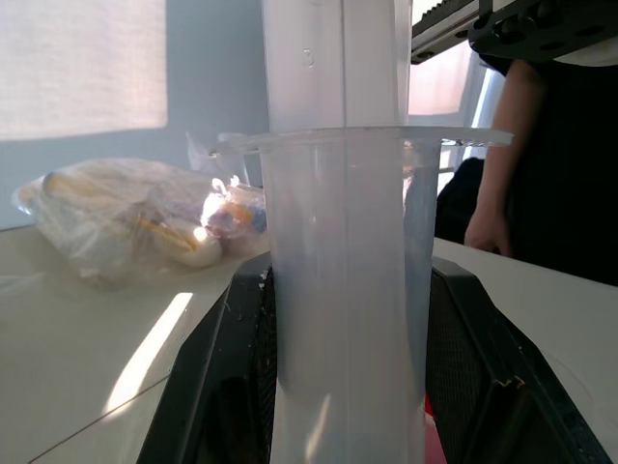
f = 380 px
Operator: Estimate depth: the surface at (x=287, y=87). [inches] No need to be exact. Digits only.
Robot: 3
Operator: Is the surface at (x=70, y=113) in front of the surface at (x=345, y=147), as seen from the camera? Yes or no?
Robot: no
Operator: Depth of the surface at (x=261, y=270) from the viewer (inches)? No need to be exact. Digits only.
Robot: 3
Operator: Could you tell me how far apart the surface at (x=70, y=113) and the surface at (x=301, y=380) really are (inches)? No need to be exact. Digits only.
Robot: 33
